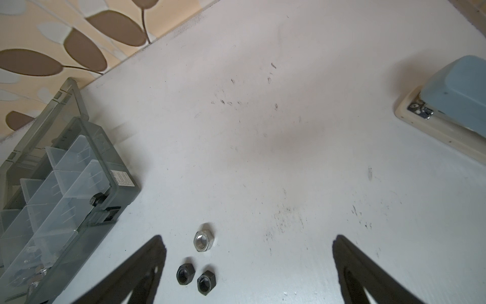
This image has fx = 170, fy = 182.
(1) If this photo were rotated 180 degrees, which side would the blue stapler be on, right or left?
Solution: left
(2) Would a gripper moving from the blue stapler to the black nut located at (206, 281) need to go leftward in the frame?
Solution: yes
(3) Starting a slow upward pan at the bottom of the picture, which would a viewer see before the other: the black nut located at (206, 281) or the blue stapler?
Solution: the black nut
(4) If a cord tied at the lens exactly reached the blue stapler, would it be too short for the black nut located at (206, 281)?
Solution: yes
